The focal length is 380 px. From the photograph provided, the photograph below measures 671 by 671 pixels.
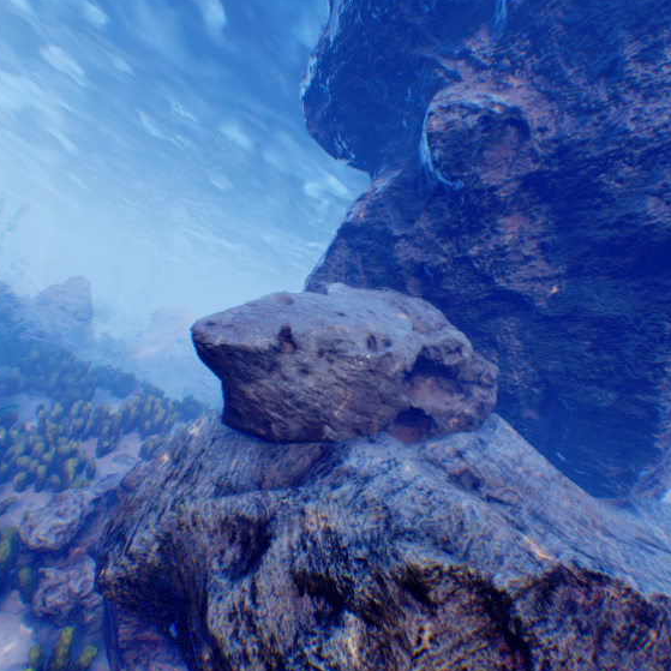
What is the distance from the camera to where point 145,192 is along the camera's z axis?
28.8m

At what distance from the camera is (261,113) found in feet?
48.0

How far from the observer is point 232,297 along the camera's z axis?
71.4 meters

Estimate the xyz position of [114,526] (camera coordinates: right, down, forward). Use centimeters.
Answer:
(-198, 171, 358)

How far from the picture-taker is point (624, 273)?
4.78 metres

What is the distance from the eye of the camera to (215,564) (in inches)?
113

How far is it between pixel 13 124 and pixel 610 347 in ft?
110

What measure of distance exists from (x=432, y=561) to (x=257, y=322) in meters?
2.76

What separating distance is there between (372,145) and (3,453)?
8422mm

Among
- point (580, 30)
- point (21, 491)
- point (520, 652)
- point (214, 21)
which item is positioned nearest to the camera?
point (520, 652)

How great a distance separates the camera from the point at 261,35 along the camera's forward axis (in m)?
11.0

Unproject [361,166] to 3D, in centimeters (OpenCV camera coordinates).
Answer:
(54, -339, 755)

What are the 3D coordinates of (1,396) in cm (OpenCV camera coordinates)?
(-720, 131, 859)

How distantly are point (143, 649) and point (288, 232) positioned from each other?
2488 centimetres

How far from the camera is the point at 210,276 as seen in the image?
5683 centimetres

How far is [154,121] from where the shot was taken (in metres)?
18.1

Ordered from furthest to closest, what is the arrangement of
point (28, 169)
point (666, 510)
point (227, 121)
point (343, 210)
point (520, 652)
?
point (28, 169) > point (343, 210) > point (227, 121) > point (666, 510) > point (520, 652)

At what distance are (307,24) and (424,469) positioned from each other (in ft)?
38.6

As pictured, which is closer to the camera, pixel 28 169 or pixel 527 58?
pixel 527 58

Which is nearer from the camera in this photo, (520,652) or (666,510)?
(520,652)

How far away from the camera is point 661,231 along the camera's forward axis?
4.28 m

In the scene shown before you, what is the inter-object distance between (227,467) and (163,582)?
0.96 meters

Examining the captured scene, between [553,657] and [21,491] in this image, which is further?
[21,491]
